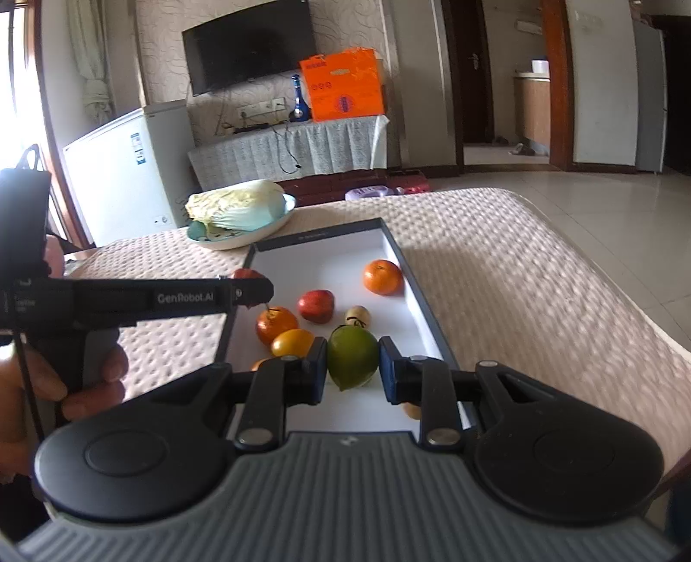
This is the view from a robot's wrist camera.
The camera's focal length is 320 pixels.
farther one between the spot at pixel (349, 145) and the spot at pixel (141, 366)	The spot at pixel (349, 145).
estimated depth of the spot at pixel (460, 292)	0.32 metres.
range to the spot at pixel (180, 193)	1.83 metres.
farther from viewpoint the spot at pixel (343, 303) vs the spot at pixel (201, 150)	The spot at pixel (201, 150).
